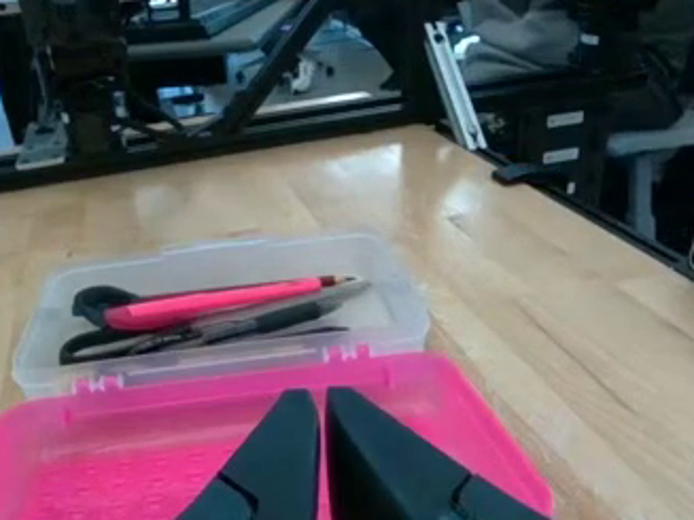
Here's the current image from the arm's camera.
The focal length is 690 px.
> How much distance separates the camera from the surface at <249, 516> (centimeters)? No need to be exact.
6 cm.
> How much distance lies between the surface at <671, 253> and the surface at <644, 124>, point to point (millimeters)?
501 mm.
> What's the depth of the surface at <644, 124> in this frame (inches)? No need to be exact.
37 in.
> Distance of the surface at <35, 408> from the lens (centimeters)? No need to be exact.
32 cm.
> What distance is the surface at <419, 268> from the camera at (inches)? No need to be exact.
20 in.
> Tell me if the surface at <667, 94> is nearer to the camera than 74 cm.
Nope.
